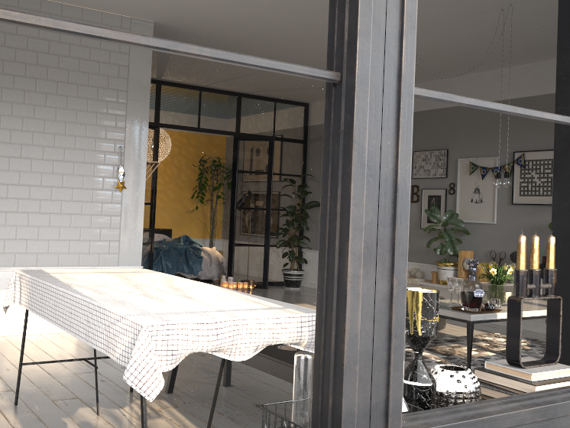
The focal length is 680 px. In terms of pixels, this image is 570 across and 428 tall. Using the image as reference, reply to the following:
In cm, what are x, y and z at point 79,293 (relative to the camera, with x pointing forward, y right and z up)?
(298, -91, -35)

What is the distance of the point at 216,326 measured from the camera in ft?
8.13

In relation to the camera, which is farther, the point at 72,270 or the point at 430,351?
the point at 430,351

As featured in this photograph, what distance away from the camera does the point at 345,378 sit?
1.00m

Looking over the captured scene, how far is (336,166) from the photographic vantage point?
1022mm

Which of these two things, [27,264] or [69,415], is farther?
[27,264]

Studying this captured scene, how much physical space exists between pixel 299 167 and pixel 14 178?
19.3ft

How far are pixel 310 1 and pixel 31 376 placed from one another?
370 cm

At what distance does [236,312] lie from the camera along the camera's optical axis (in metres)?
2.66

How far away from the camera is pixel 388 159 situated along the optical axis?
1046 mm

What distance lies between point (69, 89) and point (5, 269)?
1.71 m

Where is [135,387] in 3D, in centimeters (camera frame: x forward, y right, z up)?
(229, -50, -59)

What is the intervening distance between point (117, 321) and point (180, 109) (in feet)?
24.9

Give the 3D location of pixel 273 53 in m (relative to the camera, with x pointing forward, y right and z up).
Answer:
(7.72, -0.14, 1.84)

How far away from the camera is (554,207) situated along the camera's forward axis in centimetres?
177

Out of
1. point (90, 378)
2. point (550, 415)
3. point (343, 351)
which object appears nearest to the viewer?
point (343, 351)

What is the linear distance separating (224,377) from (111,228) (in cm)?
238

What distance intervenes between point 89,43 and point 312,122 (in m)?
5.38

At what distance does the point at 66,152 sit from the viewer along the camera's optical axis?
240 inches

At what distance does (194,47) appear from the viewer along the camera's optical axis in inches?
34.4

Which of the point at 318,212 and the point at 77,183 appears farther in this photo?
the point at 318,212

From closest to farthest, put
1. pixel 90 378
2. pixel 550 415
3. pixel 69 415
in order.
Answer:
pixel 550 415
pixel 69 415
pixel 90 378

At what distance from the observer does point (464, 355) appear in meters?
5.97
